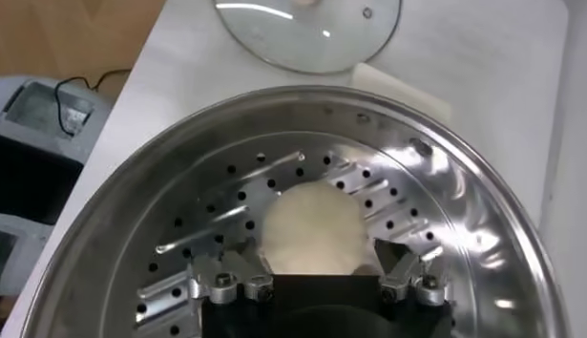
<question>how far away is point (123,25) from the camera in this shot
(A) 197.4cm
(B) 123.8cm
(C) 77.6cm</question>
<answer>B</answer>
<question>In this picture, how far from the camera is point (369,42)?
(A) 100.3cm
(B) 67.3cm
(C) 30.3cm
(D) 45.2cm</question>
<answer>D</answer>
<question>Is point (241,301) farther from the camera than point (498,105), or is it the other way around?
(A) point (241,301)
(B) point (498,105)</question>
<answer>B</answer>
